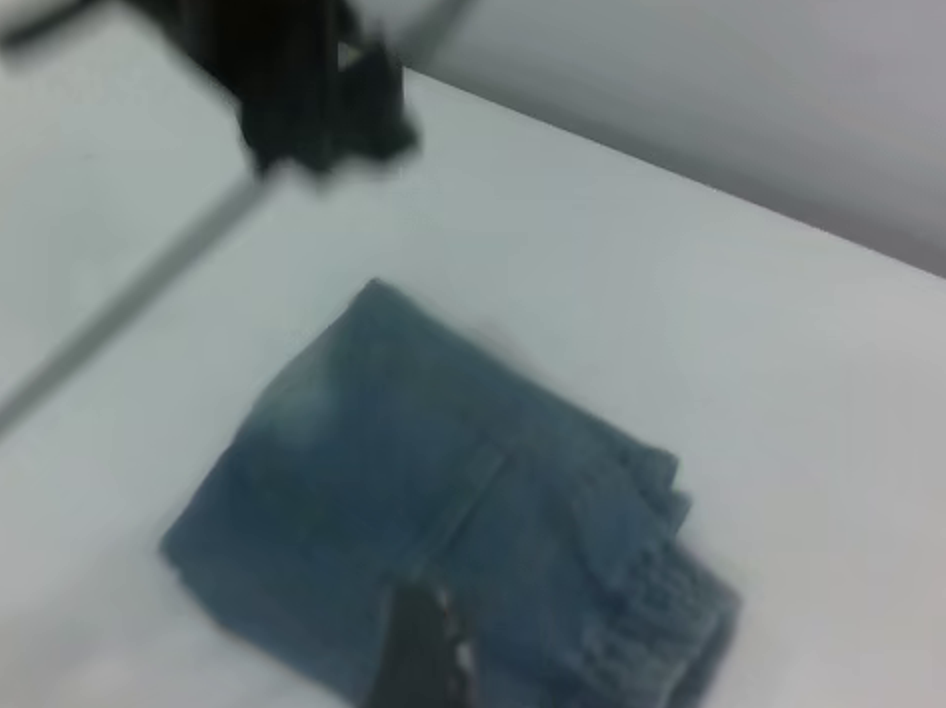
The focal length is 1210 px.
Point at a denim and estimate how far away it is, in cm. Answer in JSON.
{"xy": [399, 459], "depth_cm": 68.3}
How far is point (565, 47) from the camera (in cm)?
85.6
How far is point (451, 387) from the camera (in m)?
0.693
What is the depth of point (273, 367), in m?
0.775
